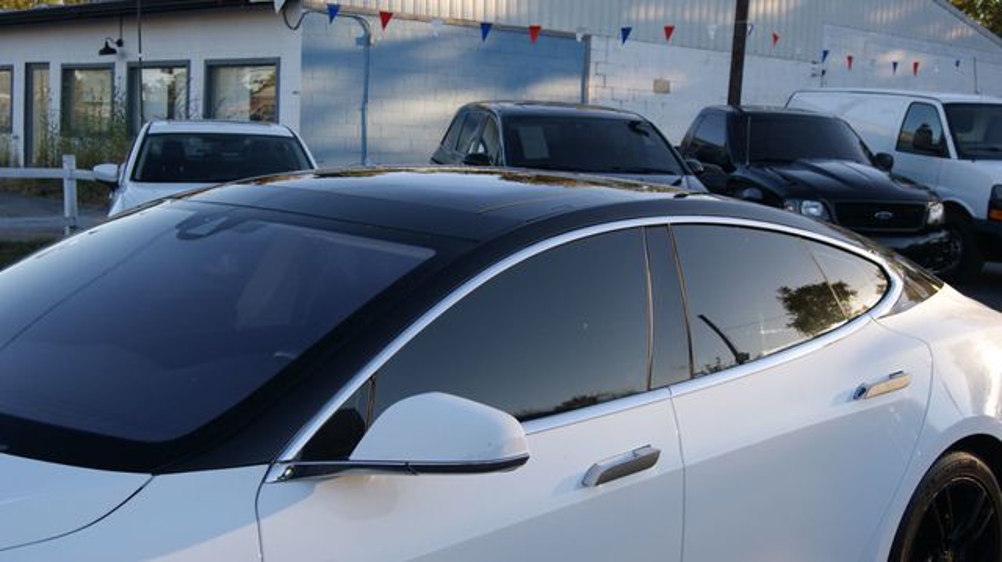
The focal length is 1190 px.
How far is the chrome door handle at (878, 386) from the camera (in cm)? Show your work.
Edges: (853, 395), (911, 376)
Physical size ≈ 15.8 cm
Size in the image = √((911 - 853)² + (395 - 376)²) = 61 px
Distance = focal length × physical size / size in the image = 1190 × 15.8 / 61 = 308.2 cm
